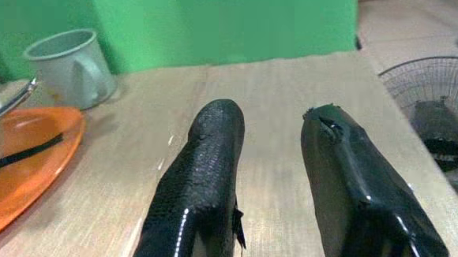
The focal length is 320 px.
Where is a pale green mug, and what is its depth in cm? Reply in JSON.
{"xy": [71, 67], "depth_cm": 38.3}
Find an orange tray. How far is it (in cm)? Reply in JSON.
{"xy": [31, 159], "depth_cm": 31.7}
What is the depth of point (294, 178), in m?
0.268
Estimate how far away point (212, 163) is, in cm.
6.7
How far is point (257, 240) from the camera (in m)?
0.222
